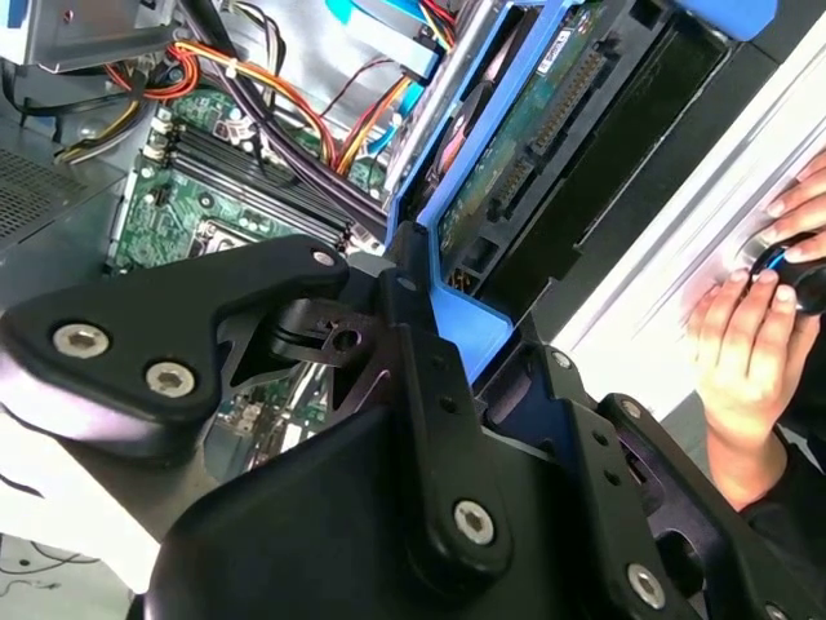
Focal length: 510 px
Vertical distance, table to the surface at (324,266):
0.276 m.
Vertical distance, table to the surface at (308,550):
0.339 m.
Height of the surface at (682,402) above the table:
0.000 m.
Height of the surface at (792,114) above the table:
0.000 m.
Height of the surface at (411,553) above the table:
0.336 m.
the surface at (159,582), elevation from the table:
0.345 m.
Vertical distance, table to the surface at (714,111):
0.174 m.
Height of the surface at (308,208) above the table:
0.018 m.
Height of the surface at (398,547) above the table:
0.335 m.
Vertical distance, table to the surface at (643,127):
0.255 m.
